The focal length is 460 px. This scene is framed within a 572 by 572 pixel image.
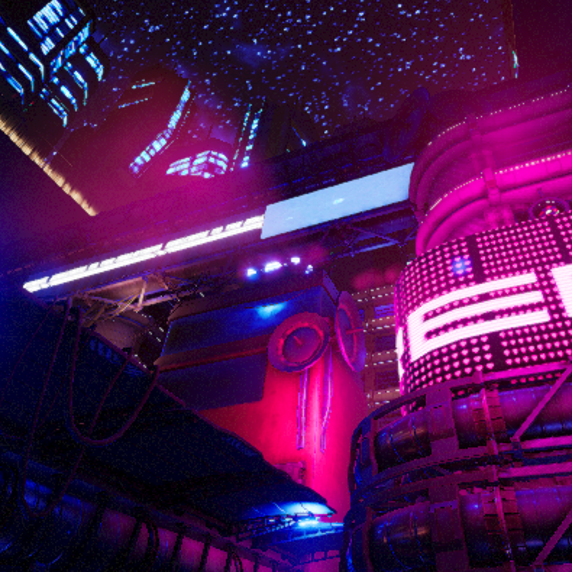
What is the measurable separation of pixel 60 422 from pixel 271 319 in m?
22.4

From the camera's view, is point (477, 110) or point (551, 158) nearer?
point (551, 158)

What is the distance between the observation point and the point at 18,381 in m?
9.79

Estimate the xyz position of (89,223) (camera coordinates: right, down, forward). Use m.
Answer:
(-18.07, -5.93, 45.85)

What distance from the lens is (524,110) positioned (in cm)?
2143

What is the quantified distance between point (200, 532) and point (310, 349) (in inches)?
508

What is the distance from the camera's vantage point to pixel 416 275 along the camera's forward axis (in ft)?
59.3

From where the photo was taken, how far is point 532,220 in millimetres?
16301

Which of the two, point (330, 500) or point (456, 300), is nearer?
point (456, 300)

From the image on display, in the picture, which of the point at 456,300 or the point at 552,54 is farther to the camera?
the point at 552,54

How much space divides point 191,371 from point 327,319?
10697 millimetres

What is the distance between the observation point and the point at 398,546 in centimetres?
1137

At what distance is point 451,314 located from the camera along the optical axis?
15731mm

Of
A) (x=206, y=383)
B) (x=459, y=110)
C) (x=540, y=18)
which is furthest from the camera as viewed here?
(x=540, y=18)

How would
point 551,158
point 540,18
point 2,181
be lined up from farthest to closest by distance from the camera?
point 2,181 > point 540,18 > point 551,158

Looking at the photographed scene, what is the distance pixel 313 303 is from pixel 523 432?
71.6 feet

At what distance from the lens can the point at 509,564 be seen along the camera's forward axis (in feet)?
30.4

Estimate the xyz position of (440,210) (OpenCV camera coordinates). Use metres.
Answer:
(7.37, -3.57, 20.99)

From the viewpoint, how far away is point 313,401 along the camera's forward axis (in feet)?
88.2

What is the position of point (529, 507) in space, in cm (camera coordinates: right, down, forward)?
(542, 491, 985)

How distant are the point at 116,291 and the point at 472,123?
32549 millimetres

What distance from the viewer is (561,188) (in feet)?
60.6

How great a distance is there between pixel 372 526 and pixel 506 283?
8.86 meters
